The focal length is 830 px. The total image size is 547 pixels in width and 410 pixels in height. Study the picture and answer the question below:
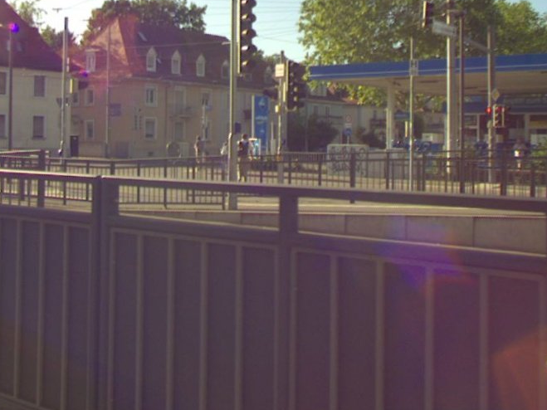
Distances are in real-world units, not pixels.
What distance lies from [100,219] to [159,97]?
64.6m

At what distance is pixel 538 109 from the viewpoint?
155 feet

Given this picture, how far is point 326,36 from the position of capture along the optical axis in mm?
55121

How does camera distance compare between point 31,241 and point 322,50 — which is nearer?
point 31,241

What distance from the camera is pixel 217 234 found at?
515 inches

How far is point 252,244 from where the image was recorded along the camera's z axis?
11.8m

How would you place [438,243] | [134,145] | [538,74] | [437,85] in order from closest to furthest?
[438,243] < [538,74] < [437,85] < [134,145]

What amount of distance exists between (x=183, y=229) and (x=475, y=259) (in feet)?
15.8

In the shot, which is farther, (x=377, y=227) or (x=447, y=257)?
(x=377, y=227)

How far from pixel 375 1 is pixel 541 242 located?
45549 millimetres

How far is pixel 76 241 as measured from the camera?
11.3m

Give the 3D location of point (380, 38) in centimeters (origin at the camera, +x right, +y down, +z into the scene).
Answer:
(680, -1050, 5422)

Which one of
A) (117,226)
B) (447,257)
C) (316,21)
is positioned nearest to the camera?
(447,257)

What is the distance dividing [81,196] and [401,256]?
11.7 m

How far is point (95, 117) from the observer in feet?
255

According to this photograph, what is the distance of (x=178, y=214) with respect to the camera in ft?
49.4

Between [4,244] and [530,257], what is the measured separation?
22.5ft

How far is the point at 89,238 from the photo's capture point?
1175 centimetres

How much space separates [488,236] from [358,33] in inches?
1686

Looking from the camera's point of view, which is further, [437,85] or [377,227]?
[437,85]

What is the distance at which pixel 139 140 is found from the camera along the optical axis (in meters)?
76.3

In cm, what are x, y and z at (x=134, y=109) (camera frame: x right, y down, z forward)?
(-1286, -851, 7556)

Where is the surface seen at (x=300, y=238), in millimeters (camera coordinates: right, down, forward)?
(360, 475, 12629)
